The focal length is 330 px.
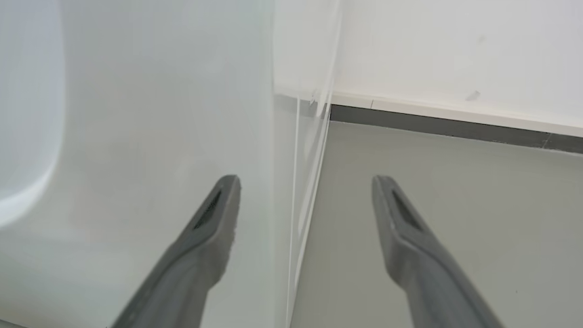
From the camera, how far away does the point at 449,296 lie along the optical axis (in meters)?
0.069

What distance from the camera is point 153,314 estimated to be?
0.068 m

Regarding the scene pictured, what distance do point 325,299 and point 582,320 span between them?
14.37 inches

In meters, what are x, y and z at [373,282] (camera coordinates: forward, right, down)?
(0.490, 0.122, 0.176)

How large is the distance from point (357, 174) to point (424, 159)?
6.24 inches

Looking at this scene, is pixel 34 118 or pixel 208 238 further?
pixel 34 118

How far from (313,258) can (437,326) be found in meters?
0.469

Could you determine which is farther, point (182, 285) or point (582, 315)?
point (582, 315)

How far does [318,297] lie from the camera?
47.2 centimetres

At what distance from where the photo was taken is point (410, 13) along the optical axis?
2.098ft

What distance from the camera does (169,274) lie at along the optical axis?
0.250ft

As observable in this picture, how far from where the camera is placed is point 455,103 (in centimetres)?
72.2

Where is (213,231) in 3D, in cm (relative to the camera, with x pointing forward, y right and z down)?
(8.8, -2.0, 1.8)

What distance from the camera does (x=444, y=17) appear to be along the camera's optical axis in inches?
24.75

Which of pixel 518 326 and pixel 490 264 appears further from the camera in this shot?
pixel 490 264

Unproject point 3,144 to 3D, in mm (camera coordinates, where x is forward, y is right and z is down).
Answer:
(196, -170, -12)

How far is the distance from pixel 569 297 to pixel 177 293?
618 millimetres

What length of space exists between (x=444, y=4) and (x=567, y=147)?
0.440 meters

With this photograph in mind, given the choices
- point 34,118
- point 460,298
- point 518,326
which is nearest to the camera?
point 460,298

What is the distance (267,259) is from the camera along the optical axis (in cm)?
20.1

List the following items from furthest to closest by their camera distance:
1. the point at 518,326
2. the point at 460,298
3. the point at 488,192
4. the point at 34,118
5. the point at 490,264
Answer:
the point at 488,192, the point at 490,264, the point at 518,326, the point at 34,118, the point at 460,298

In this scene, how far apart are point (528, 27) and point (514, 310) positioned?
0.502m

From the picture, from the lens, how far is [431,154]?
0.725 metres
